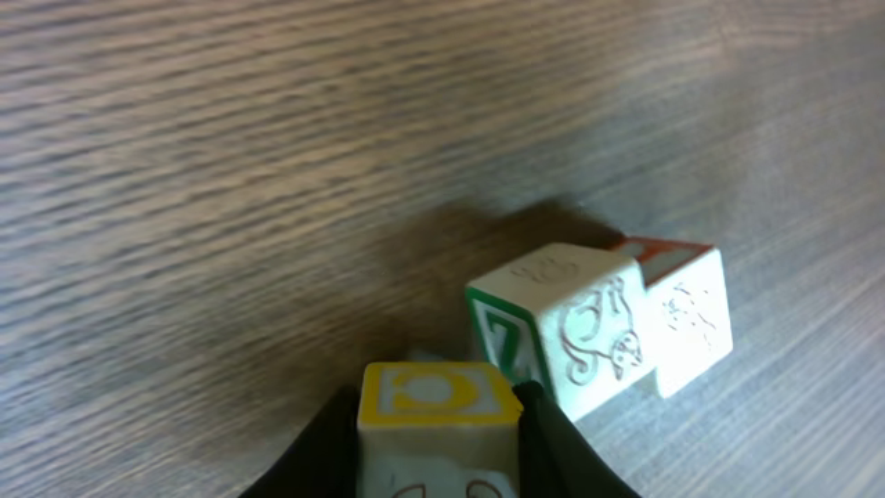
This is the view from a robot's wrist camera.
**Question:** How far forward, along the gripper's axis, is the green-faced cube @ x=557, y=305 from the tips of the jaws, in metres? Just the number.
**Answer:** 0.009

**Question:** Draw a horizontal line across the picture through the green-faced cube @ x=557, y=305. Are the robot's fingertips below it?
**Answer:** yes

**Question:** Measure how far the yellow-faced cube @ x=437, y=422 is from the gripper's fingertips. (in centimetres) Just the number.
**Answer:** 1.9

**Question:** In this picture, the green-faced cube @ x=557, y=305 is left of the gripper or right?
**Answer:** right

